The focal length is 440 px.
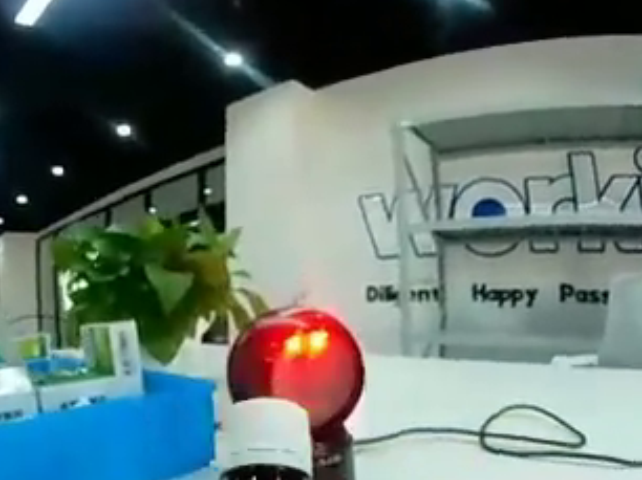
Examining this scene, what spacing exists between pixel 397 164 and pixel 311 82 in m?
1.413

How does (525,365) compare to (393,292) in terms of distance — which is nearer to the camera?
(525,365)

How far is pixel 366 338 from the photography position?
2.846 meters

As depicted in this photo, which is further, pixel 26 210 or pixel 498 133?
pixel 26 210

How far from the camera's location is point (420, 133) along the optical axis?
2404mm

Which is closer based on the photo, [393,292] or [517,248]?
[517,248]

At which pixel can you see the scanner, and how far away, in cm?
(296, 380), 26.2 cm

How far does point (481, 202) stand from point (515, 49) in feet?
3.641

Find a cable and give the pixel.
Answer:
(580, 439)

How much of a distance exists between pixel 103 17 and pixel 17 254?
466.3cm

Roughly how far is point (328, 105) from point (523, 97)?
55.74 inches

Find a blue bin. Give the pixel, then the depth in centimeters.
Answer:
(72, 443), 24.3 centimeters

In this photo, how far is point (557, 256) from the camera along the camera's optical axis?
2268mm

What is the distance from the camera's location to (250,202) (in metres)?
3.233

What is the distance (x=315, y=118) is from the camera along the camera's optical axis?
327.9cm

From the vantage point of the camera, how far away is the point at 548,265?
2288mm

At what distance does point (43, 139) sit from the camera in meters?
4.015

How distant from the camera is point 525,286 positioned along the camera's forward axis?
2.345m

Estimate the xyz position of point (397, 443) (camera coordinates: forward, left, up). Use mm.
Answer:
(400, -79, -197)

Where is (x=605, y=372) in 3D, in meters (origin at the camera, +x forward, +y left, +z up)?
(0.753, -0.595, -0.231)
